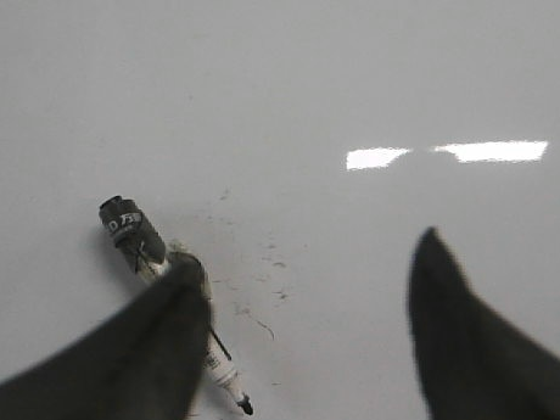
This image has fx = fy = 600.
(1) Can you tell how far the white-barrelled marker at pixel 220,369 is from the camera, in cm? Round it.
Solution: Measured from the camera, the white-barrelled marker at pixel 220,369 is 33cm away.
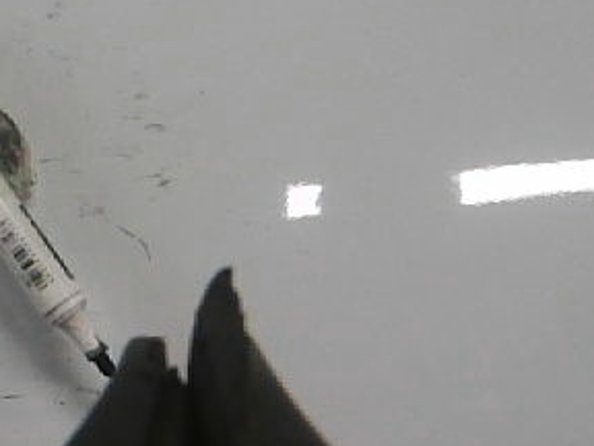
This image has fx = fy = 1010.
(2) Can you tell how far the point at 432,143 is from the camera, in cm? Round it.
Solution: Measured from the camera, the point at 432,143 is 33cm away.
